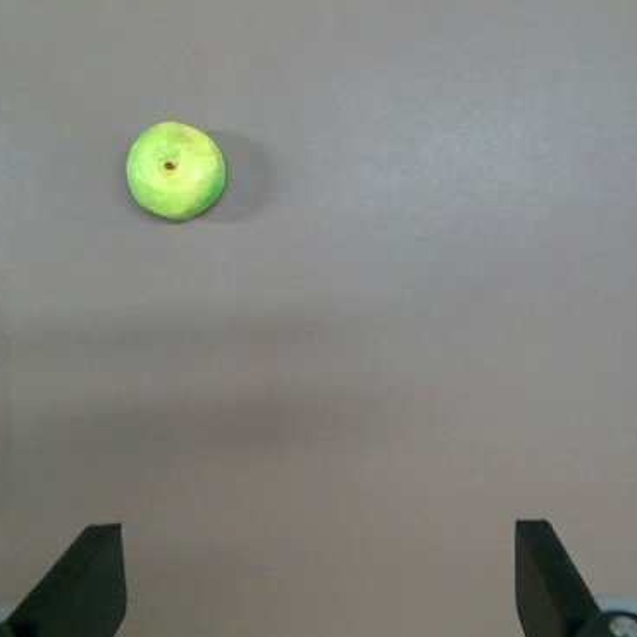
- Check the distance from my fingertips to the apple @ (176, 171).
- around 43.4 cm
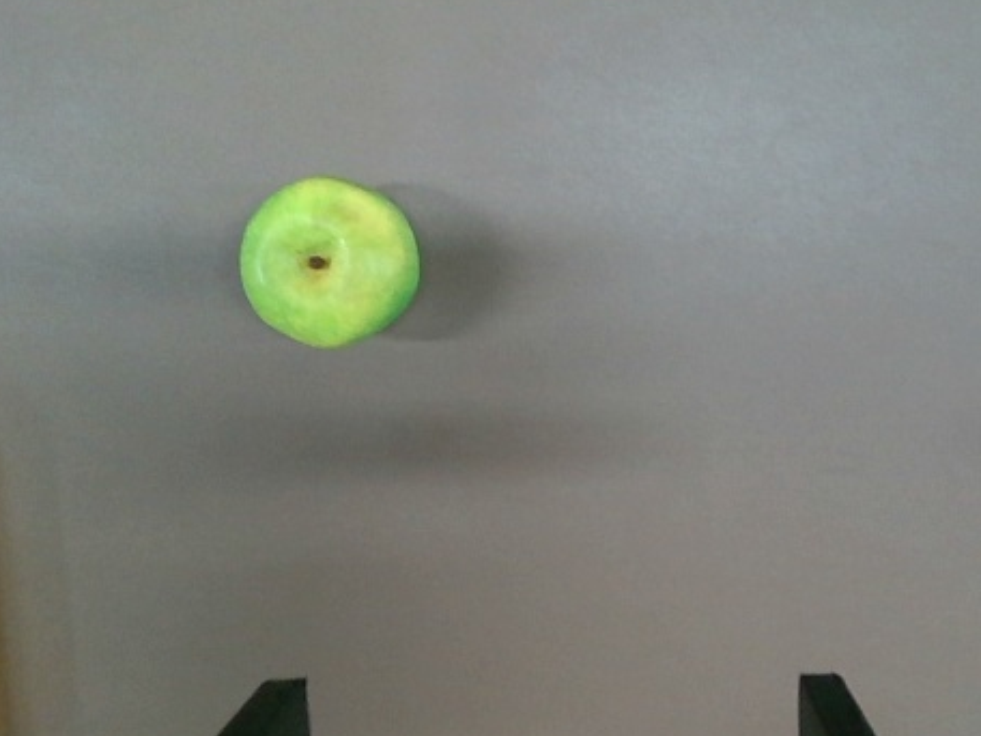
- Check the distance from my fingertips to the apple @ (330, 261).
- around 26.9 cm
